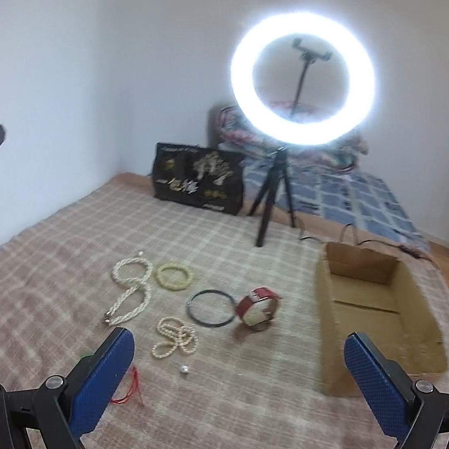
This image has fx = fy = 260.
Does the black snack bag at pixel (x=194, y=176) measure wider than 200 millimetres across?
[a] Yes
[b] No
b
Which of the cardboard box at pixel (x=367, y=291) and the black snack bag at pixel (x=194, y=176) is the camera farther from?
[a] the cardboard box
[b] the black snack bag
b
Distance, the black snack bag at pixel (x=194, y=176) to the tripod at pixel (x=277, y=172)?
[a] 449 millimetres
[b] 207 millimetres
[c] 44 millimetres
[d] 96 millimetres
b
